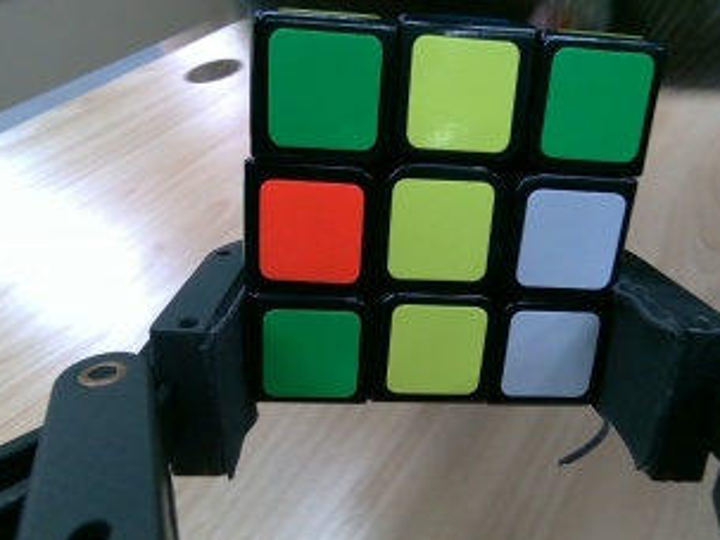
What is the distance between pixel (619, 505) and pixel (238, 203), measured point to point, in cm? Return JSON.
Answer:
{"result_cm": 22.0}
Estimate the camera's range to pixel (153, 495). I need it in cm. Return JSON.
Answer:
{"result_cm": 5.0}
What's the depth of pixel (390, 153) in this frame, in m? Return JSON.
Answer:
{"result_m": 0.079}
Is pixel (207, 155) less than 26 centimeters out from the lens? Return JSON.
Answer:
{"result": false}
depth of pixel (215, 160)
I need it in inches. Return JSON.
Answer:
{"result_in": 12.7}
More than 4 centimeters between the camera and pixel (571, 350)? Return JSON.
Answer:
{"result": true}
